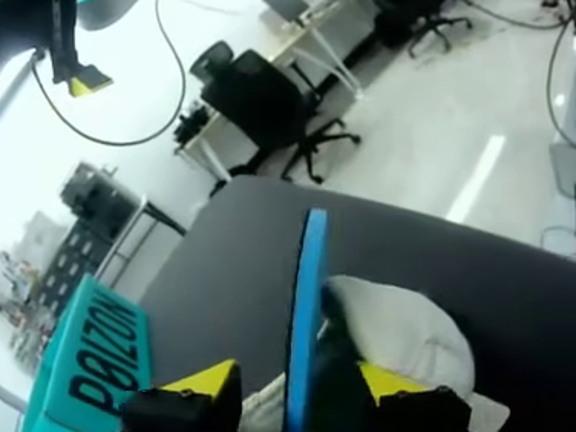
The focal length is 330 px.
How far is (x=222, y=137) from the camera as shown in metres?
2.938

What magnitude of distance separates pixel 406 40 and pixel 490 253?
3.259 meters

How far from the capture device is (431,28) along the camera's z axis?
7.206 feet

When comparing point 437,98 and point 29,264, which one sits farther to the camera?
point 29,264

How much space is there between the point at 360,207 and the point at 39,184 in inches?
121.07

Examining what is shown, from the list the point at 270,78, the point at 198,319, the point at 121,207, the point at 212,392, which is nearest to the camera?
the point at 212,392

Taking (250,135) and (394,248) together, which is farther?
(250,135)

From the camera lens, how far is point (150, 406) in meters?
0.071

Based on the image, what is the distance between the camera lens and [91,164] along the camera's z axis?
89.97 inches

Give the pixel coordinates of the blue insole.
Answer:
(301, 325)

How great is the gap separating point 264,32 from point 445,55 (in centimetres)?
177.8

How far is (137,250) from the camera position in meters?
2.829

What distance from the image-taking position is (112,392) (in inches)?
13.17

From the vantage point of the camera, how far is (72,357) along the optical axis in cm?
33.3

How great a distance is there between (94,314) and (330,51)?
2823mm

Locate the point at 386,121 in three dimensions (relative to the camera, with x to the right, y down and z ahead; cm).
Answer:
(65.4, -63.8, 203.5)

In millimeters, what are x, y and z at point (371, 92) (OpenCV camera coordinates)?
(687, -1041, 2513)

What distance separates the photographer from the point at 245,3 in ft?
9.106
